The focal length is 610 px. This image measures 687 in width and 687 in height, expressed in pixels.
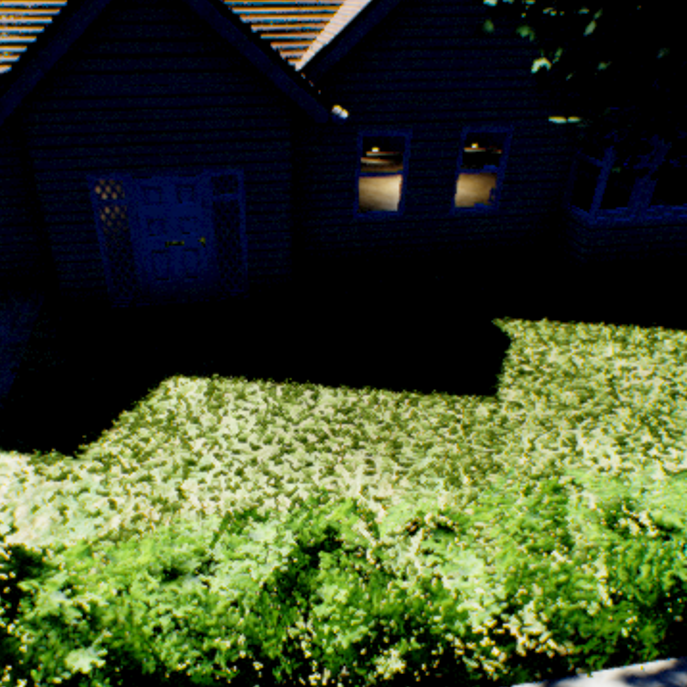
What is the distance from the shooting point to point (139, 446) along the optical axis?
24.0 feet

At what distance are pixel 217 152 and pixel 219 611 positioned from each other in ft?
27.6

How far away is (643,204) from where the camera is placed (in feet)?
42.0

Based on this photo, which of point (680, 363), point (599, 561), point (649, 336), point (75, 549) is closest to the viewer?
point (75, 549)

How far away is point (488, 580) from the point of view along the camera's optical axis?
445 cm

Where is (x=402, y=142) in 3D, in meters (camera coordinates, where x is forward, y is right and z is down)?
(22.52, 1.88, -6.71)

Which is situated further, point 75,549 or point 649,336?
point 649,336

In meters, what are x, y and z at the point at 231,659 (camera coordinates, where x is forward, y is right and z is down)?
(3.29, -0.65, 1.83)

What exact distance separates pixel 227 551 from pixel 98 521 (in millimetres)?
3145

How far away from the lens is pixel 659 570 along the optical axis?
13.0 feet

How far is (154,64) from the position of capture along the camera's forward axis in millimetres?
9521

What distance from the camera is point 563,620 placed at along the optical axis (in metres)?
3.85

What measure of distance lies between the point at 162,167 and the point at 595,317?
7.71 metres

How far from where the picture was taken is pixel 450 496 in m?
6.83

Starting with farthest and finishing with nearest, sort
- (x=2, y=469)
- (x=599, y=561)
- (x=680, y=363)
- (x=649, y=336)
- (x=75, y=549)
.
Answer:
(x=649, y=336) > (x=680, y=363) > (x=2, y=469) > (x=599, y=561) > (x=75, y=549)

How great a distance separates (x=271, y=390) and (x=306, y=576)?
4.90 meters

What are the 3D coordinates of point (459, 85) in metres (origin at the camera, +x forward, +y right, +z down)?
(12.02, 2.01, -4.54)

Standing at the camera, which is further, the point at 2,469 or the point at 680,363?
the point at 680,363

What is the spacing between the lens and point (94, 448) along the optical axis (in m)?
7.34

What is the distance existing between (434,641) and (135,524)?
3.80m

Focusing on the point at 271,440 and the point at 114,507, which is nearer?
the point at 114,507

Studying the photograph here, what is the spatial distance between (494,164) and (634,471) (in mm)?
15798

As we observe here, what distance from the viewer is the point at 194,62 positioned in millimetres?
9653
